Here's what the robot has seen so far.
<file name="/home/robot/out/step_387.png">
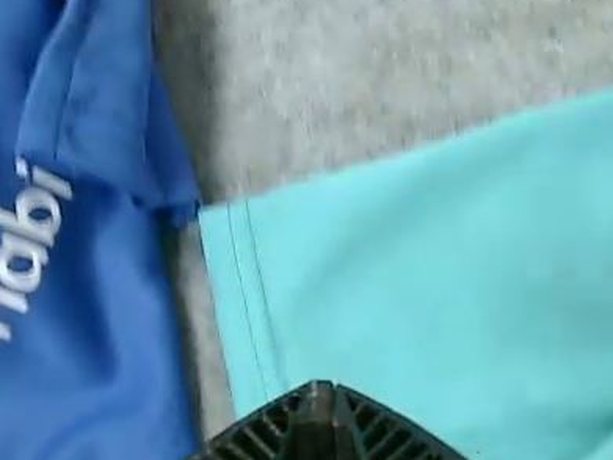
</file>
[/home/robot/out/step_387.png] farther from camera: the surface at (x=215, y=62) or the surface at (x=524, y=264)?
surface at (x=215, y=62)
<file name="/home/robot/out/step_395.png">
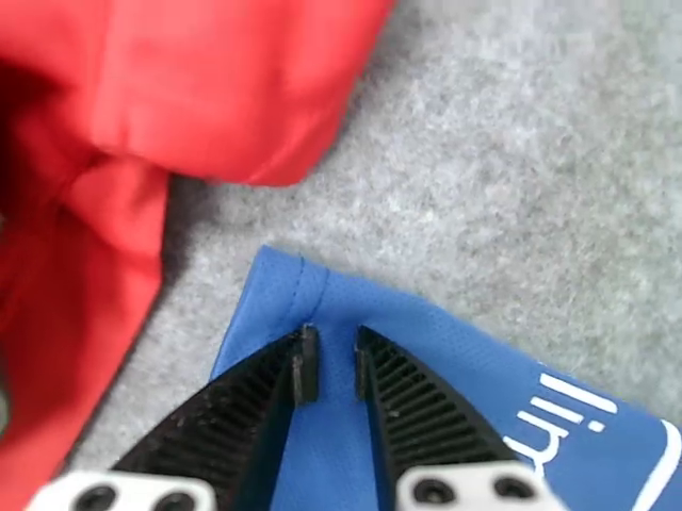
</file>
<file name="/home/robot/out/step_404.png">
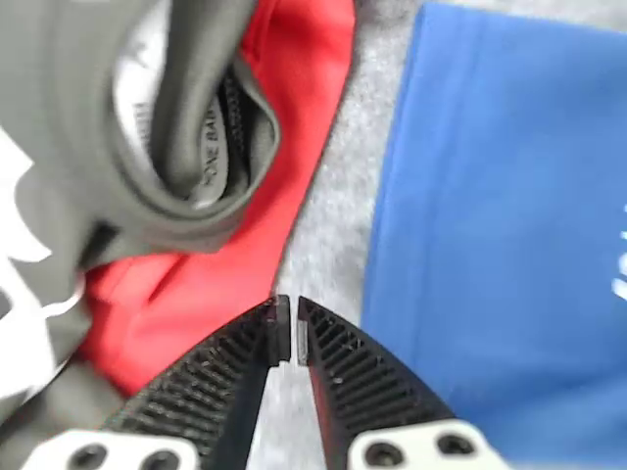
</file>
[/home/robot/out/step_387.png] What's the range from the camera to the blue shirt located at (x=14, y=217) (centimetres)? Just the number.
22.1
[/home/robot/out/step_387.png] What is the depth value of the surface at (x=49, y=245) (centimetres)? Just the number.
22.7
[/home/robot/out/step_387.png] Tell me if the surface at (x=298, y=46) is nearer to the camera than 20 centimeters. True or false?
False.
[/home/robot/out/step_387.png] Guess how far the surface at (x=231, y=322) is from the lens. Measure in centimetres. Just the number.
24.1
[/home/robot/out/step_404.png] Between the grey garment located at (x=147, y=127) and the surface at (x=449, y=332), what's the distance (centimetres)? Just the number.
11.3
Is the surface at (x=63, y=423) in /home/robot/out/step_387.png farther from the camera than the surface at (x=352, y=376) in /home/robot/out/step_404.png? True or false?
True.
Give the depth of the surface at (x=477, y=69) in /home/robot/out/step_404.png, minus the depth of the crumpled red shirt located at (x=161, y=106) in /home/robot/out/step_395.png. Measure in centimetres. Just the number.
6.2
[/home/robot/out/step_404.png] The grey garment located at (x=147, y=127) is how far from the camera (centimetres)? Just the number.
10.0
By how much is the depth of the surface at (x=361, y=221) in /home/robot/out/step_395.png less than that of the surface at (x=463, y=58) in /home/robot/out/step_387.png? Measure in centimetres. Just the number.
13.7
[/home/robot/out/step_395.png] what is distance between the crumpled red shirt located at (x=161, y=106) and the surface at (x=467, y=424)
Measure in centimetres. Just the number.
7.6
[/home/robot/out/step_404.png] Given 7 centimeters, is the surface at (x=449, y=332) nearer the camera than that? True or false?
False.
